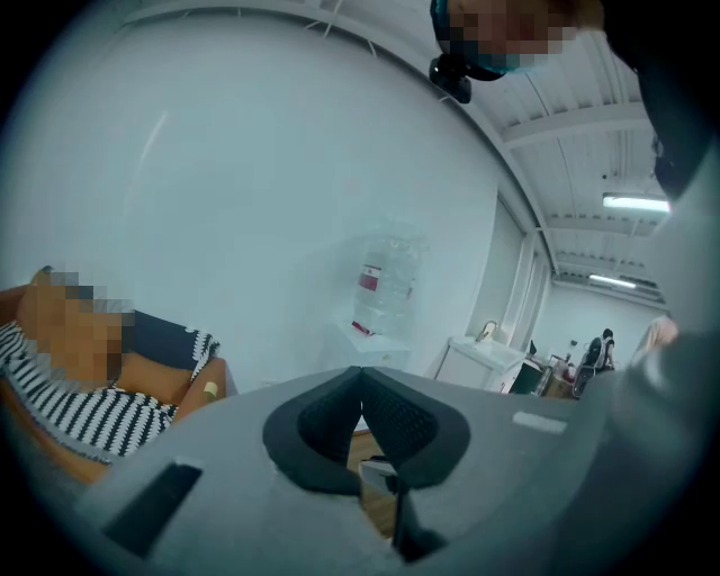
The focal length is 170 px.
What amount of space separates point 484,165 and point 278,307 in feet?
7.04

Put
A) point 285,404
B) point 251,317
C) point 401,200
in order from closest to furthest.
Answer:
point 285,404
point 251,317
point 401,200

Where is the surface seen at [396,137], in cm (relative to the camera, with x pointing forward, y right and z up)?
(84.8, 22.1, 92.1)

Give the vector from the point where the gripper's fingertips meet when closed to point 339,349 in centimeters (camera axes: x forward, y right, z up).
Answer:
(65.9, -11.1, -24.8)

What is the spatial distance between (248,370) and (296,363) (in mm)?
266

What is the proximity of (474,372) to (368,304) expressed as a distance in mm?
1125

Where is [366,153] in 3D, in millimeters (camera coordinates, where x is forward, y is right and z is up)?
(797, 29, 729)

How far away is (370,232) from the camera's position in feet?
2.91

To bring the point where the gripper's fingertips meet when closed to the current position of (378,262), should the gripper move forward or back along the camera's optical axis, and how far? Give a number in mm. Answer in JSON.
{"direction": "forward", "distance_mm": 596}

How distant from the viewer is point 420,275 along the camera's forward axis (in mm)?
1079

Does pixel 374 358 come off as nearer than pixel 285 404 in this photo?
No

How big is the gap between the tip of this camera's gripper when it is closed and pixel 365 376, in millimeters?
13

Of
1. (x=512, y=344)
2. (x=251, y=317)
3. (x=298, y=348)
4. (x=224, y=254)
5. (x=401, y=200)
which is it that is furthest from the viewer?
(x=512, y=344)

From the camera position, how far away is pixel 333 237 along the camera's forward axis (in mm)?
815

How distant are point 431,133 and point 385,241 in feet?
3.38

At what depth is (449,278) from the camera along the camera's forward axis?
1.22 m

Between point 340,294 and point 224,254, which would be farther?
point 340,294

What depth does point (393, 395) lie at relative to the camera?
7.8 centimetres

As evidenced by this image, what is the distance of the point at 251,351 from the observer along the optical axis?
744 millimetres

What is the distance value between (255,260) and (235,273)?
0.370 feet

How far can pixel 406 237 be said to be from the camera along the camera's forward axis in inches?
28.60

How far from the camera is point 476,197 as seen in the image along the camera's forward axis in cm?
124.6

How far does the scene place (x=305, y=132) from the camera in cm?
65.5

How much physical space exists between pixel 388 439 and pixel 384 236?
0.75 metres

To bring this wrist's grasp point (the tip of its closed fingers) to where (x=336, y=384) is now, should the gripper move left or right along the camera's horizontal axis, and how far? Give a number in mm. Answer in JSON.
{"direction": "left", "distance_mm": 21}

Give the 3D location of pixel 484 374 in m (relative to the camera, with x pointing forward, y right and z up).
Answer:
(1.041, 0.938, -0.675)
